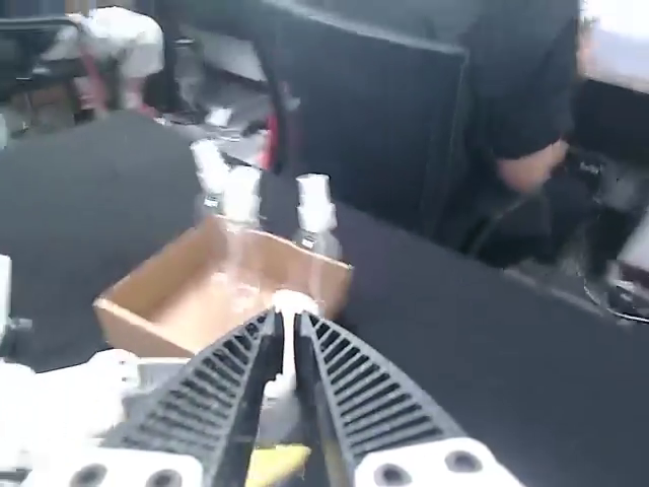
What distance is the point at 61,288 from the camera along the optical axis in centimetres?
41.4

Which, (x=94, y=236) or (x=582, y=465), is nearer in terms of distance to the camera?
(x=582, y=465)

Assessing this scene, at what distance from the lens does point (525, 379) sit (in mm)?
383

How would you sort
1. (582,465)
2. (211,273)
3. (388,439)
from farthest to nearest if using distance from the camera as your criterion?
(211,273)
(582,465)
(388,439)

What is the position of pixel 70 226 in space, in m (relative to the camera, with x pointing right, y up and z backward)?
(-0.272, 0.018, -0.476)

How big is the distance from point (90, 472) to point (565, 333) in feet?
1.433

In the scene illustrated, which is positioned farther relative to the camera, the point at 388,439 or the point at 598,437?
the point at 598,437

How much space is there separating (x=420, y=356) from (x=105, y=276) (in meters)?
0.297

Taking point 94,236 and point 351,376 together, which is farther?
point 94,236

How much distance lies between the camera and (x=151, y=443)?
0.081 meters

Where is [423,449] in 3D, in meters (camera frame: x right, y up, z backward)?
(0.015, -0.035, -0.078)

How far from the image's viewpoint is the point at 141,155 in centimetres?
58.3

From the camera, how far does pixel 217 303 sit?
1.353 feet

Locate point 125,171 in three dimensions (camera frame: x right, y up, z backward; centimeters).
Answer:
(-25.1, 8.7, -55.4)

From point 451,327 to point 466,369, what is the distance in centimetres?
4.4

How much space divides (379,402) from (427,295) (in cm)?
36.1

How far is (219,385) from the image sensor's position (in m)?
0.097

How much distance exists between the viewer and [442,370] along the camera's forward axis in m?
0.382

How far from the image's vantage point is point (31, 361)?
35.5 cm

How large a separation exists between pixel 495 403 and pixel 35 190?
519 millimetres

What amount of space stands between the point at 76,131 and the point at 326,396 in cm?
64.3

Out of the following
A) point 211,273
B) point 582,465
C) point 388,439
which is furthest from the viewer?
point 211,273

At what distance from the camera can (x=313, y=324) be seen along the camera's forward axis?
123 millimetres
